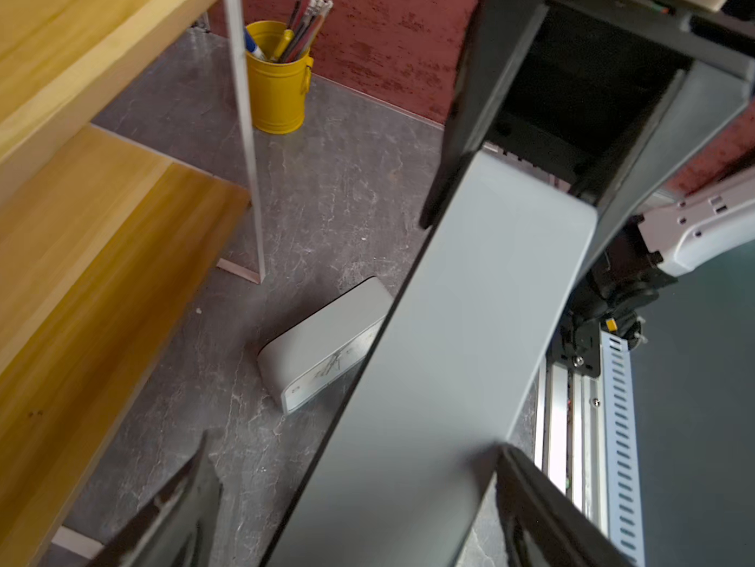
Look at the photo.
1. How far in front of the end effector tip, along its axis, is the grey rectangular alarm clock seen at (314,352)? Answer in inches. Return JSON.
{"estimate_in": 7.9}
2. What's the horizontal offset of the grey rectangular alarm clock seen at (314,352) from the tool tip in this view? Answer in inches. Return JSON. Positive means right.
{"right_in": -1.5}
